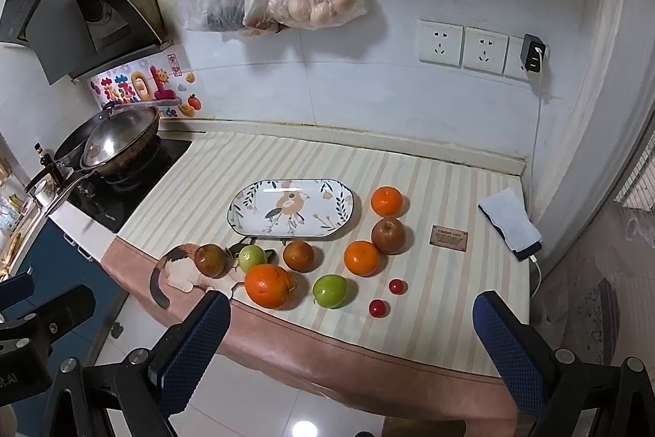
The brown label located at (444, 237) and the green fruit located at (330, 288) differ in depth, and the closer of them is the green fruit.
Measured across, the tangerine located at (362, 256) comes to 60mm.
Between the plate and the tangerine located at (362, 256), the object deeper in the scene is the plate.
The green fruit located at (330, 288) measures 56mm across.
